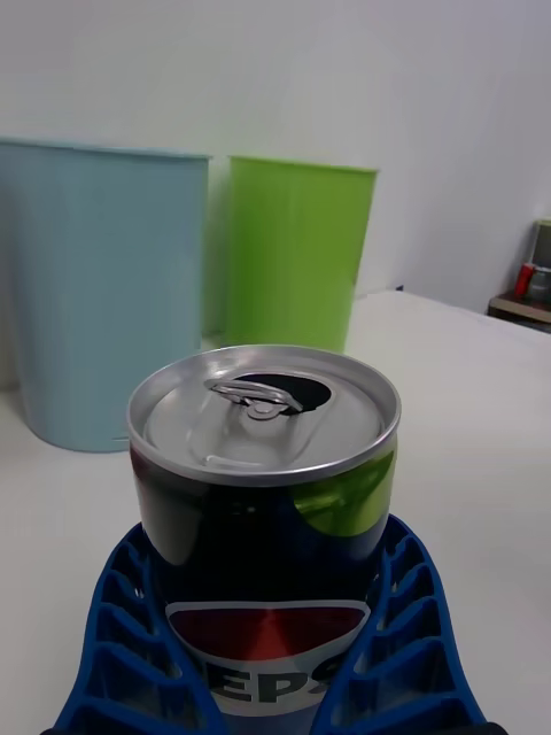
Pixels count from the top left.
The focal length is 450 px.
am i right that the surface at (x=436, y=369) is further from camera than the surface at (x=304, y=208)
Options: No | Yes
Yes
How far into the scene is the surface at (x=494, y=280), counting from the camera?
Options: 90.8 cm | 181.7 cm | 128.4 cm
128.4 cm
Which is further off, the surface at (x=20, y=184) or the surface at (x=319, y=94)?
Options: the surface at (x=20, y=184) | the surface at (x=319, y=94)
the surface at (x=319, y=94)
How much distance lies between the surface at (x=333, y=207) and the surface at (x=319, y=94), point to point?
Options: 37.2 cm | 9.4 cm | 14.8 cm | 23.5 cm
23.5 cm
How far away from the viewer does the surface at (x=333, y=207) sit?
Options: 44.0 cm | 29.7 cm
44.0 cm
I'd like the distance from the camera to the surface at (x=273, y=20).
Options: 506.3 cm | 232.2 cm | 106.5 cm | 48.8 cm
48.8 cm
